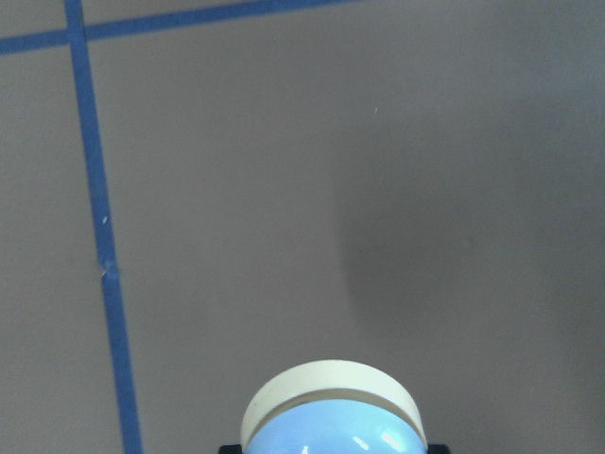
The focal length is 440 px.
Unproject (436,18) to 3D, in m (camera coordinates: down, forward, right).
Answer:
(-0.132, 0.274, 0.083)

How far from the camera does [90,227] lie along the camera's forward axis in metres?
0.249

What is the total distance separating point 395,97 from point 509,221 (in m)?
0.102

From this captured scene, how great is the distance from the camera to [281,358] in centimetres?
25.0

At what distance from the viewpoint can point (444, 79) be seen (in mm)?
271

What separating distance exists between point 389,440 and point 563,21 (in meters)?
0.284

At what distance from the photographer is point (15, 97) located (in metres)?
0.253

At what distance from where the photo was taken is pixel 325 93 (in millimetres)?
265

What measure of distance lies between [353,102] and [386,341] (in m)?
0.143

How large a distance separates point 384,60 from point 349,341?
0.171 metres

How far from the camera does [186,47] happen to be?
262mm

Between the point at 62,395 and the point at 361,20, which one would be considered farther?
the point at 361,20

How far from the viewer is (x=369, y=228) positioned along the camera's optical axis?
260mm

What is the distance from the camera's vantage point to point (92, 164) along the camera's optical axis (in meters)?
0.253

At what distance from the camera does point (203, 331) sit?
0.249 m

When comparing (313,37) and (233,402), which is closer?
(233,402)

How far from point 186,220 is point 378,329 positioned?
128 mm

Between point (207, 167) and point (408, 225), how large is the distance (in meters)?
0.124

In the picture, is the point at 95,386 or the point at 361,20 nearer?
the point at 95,386

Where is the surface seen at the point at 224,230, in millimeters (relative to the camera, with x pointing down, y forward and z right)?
(0, 254, -45)

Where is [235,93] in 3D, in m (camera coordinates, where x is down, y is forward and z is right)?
(-0.081, 0.262, -0.040)
